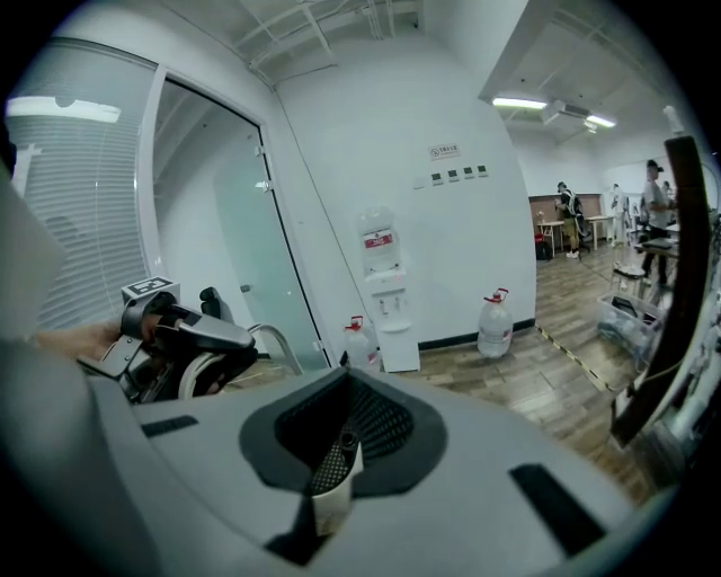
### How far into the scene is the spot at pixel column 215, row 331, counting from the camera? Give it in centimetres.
11.9 cm.

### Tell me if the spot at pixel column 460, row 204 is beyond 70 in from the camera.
No.

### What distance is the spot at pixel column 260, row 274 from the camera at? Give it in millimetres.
1353 mm.

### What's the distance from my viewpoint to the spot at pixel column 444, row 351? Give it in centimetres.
133.0 cm.

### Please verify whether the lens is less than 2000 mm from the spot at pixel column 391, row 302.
Yes.

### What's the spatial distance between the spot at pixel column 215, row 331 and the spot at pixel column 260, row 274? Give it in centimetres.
142.5 cm.

